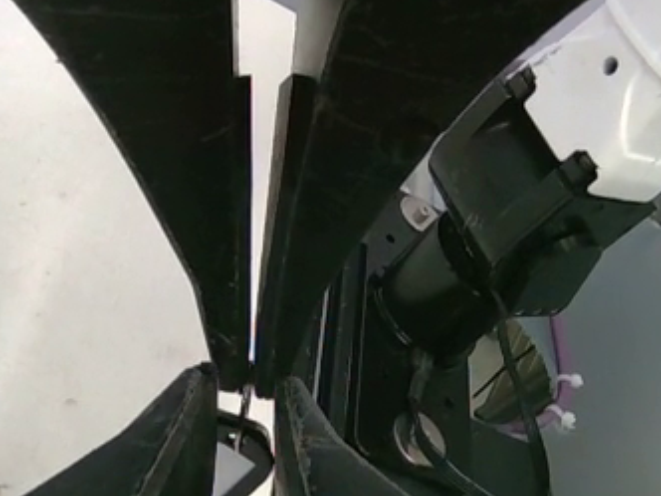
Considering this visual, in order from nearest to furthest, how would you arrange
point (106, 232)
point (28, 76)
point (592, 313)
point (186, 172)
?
point (186, 172), point (106, 232), point (28, 76), point (592, 313)

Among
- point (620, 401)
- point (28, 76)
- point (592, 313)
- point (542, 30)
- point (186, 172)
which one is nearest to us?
point (542, 30)

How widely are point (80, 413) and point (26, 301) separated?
0.180 feet

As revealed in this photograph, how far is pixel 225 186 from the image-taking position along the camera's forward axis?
0.106 meters

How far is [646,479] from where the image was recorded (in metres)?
0.469

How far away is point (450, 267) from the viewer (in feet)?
1.253

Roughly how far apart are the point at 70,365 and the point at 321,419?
0.229 meters

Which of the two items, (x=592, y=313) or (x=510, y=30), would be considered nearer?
(x=510, y=30)

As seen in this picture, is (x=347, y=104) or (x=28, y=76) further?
(x=28, y=76)

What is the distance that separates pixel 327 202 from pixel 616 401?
17.43 inches

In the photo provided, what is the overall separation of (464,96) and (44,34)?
46mm

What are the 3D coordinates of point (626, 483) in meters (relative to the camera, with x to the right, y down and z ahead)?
(0.170, 0.136, 0.457)

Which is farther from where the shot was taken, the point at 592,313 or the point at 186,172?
the point at 592,313

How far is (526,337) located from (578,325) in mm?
58

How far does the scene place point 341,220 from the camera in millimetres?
113

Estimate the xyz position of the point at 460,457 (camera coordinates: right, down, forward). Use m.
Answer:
(0.065, 0.105, 0.391)

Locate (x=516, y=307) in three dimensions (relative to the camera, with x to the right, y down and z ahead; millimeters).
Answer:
(84, 28, 363)

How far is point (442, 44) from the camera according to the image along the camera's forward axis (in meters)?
0.080

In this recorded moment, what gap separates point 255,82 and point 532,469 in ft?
0.933

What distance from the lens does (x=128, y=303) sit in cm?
34.9

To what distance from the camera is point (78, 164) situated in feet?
1.257

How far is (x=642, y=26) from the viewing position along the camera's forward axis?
30.1 cm

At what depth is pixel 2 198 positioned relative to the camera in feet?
1.140
